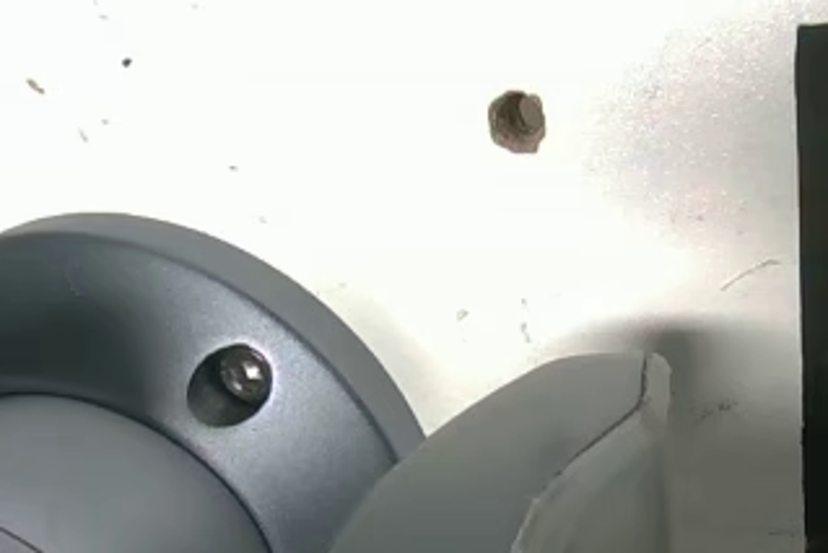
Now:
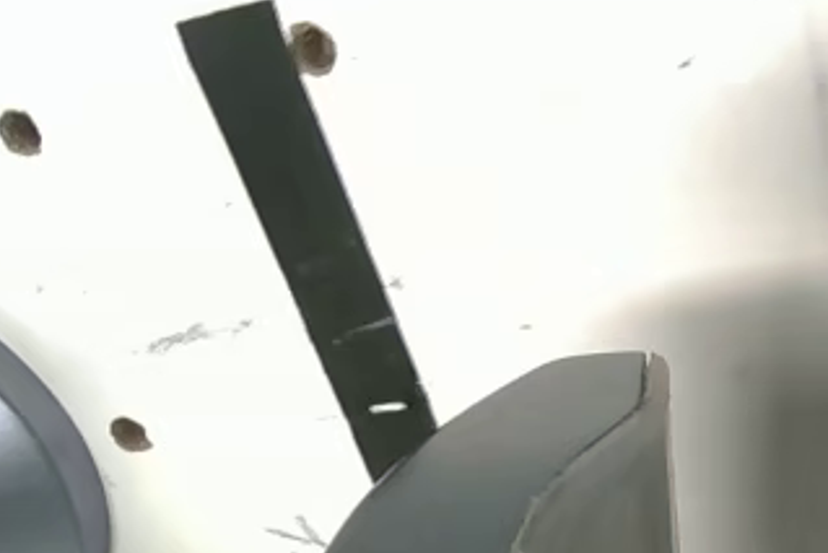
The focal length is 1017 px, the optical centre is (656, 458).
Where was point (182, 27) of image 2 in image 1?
[806, 31]
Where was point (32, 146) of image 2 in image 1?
[523, 140]
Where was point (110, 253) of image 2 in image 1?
[578, 290]
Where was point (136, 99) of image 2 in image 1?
[698, 110]
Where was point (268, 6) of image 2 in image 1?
out of view
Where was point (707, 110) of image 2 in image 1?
out of view
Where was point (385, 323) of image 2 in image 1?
out of view
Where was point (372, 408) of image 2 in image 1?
out of view
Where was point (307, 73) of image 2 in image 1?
out of view
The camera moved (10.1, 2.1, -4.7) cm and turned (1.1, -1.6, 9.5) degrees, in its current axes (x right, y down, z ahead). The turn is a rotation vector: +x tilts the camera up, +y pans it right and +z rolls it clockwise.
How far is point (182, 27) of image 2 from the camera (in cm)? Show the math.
In image 1: (806, 31)
Lens distortion: small
With the camera's turn undone = (806, 31) rotated by (-1.1, 1.6, -9.5) degrees = (763, 31)
Parallax in x = 763 − 182 = 581 px
Pixels from centre = 763 − 656 = 107 px
Depth = (focal length × move right − pixels from centre × move ahead) / parallax = (1017 × 10.1 − 107 × (-4.7)) / 581 = (10271.7 − (-502.9)) / 581 = 10774.6 / 581 = 18.5 cm
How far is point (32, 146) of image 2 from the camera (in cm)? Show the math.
In image 1: (523, 140)
Lens distortion: too large to triangulate
Estimated depth ≈ 19.7 cm
